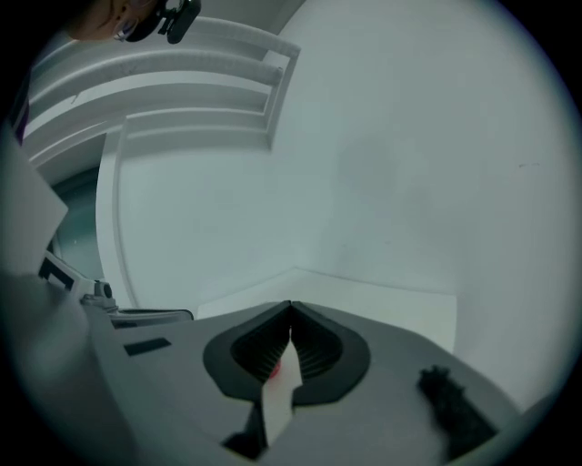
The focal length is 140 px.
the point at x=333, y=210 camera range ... 562 mm
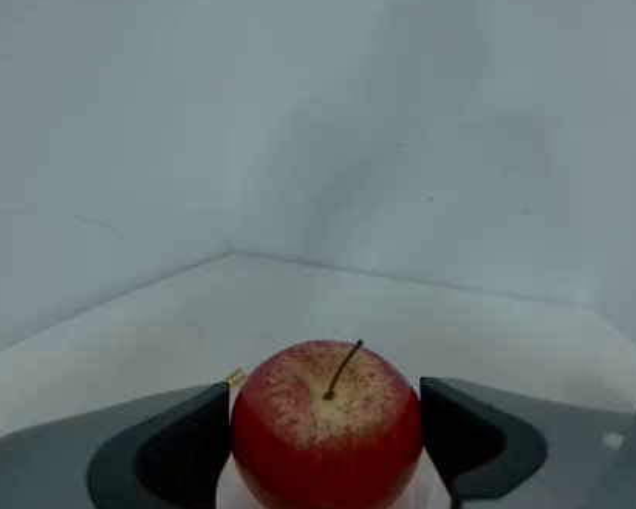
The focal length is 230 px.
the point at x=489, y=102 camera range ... 312 mm
